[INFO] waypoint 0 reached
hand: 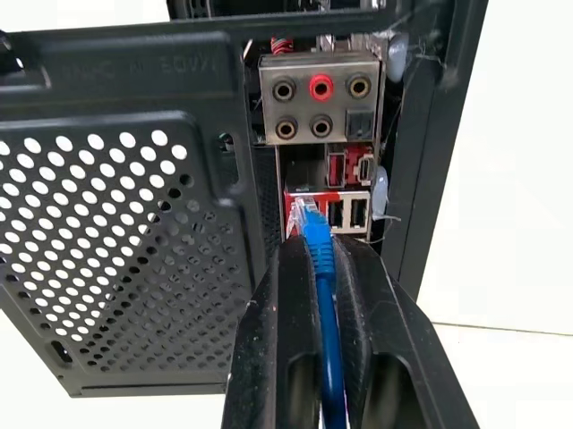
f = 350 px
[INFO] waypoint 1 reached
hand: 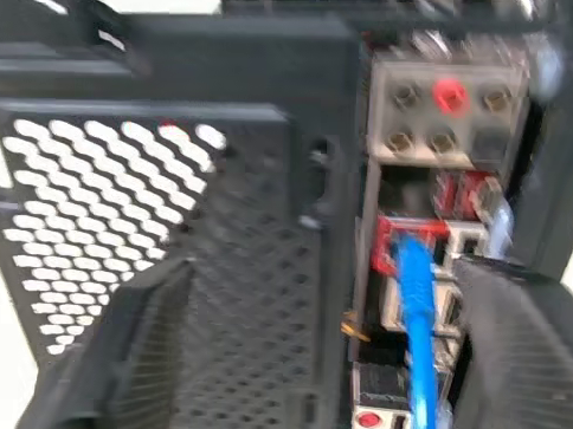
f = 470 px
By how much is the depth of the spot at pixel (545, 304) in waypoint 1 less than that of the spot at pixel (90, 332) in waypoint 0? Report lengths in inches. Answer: 4 inches.
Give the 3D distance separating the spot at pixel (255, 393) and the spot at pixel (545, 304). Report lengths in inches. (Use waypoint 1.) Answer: Around 5 inches.
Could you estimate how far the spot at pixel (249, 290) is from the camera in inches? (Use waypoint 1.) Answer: Around 6 inches.
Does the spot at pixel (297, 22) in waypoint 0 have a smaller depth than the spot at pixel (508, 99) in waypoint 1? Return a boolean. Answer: True
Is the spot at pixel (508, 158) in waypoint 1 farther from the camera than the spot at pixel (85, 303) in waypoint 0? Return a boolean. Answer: False
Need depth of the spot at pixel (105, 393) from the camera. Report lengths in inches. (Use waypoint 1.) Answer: Around 2 inches.
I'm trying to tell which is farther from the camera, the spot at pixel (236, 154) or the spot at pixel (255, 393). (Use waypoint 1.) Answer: The spot at pixel (255, 393).
